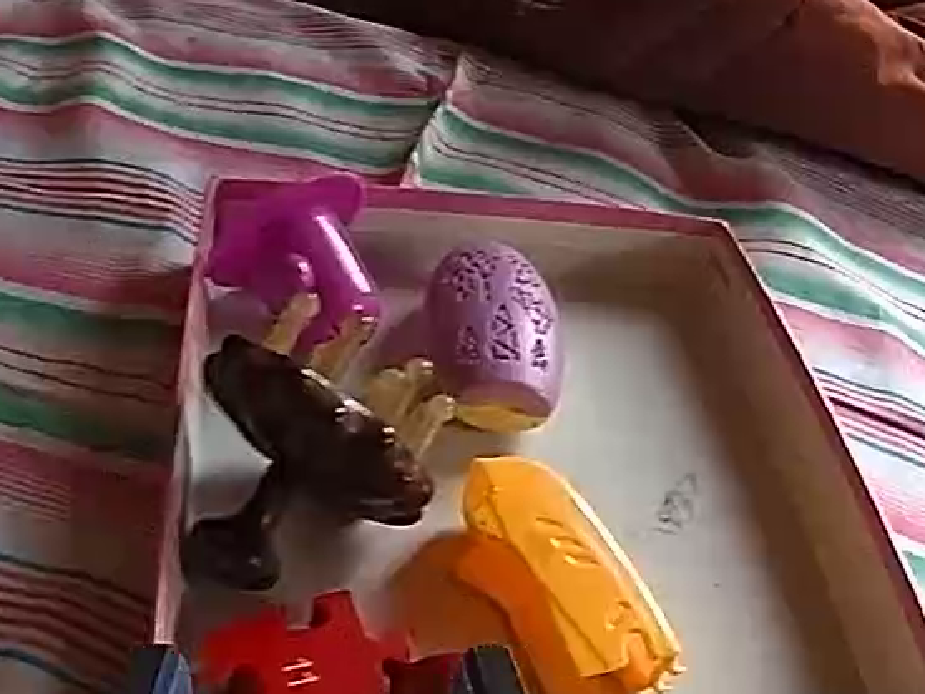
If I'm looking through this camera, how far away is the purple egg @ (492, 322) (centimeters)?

29.9

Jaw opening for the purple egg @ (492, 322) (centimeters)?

4.1

